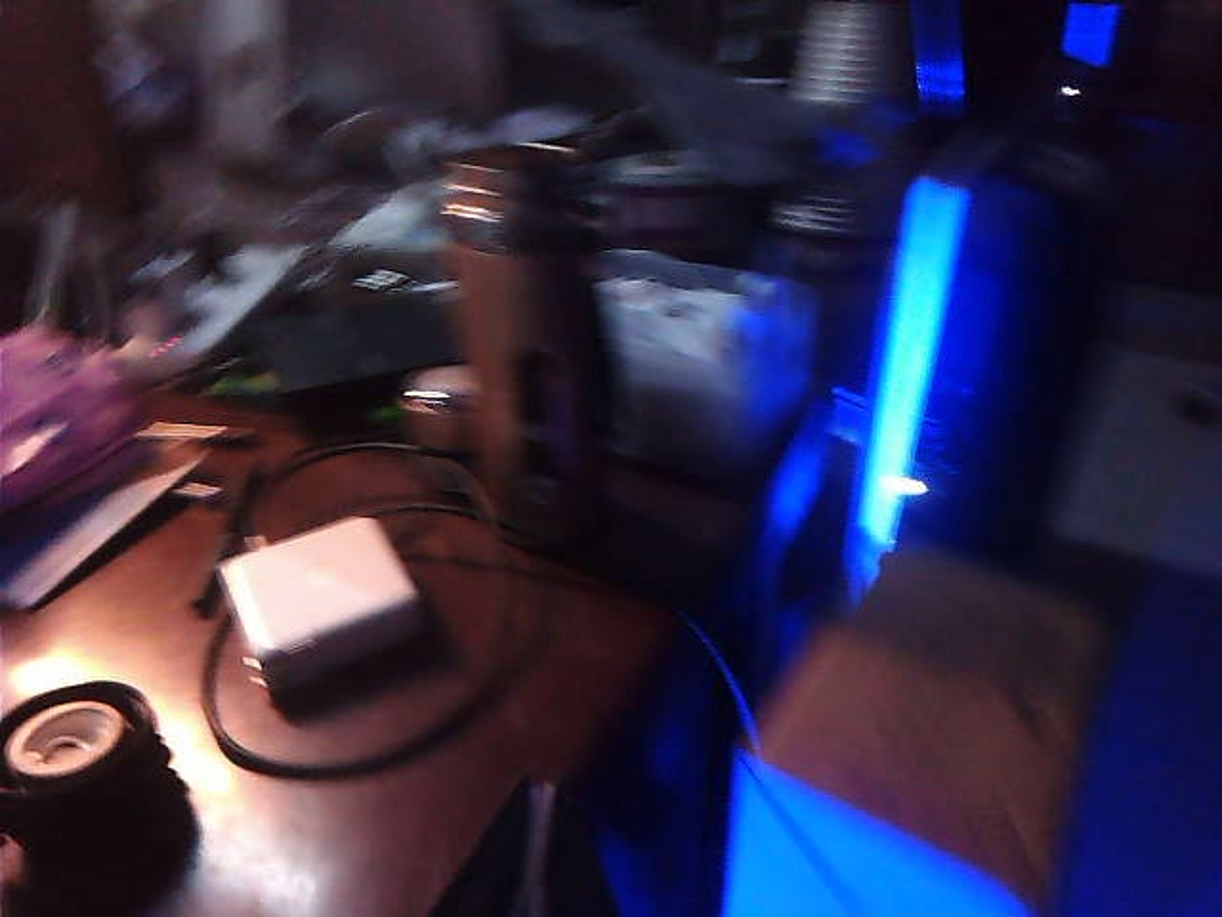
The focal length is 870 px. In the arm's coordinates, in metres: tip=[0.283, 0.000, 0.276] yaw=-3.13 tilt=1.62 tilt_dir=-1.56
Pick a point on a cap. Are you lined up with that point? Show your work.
Cap: at (75, 751)
Where the gripper would land if it went straight down: below the picture
Offset right in the picture ≈ -0.216 m
Offset up in the picture ≈ 0.178 m
Picture right, in the arm's axes = (cos(yaw), sin(yaw)) = (cos(-3.13), sin(-3.13)) = (-1.000, -0.012)
Picture up, in the arm's axes = (-sin(yaw), cos(yaw)) = (0.012, -1.000)
Move = offset right × picture right + offset up × picture up = -0.216 × (-1.000, -0.012) + 0.178 × (0.012, -1.000) = (0.218, -0.175) m
Goal = tip + move = (0.283, 0.000) + (0.218, -0.175) = (0.501, -0.175) m
Distance to move = √(0.218² + (-0.175)²) = 0.280 m
Lined up (within 0.02 m)? 0.280 ≥ 0.02, so no
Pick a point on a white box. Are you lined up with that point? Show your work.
White box: at (319, 602)
Where the gripper would land if it went straight down: below the picture
Offset right in the picture ≈ -0.150 m
Offset up in the picture ≈ 0.274 m
Picture right, in the arm's axes = (cos(yaw), sin(yaw)) = (cos(-3.13), sin(-3.13)) = (-1.000, -0.012)
Picture up, in the arm's axes = (-sin(yaw), cos(yaw)) = (0.012, -1.000)
Move = offset right × picture right + offset up × picture up = -0.150 × (-1.000, -0.012) + 0.274 × (0.012, -1.000) = (0.153, -0.272) m
Goal = tip + move = (0.283, 0.000) + (0.153, -0.272) = (0.436, -0.272) m
Distance to move = √(0.153² + (-0.272)²) = 0.312 m
Lined up (within 0.02 m)? 0.312 ≥ 0.02, so no
